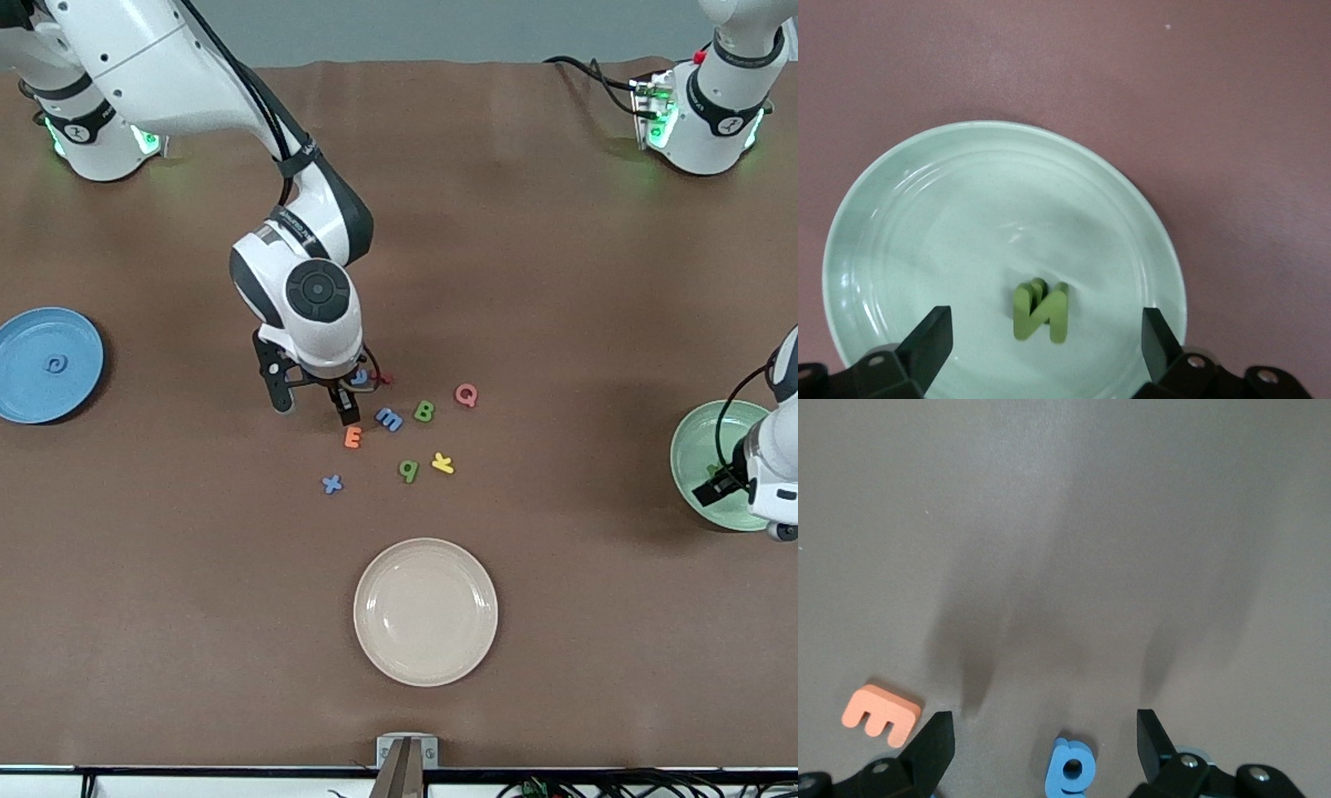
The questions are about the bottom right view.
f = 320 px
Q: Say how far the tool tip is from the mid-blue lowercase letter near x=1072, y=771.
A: 3.6 cm
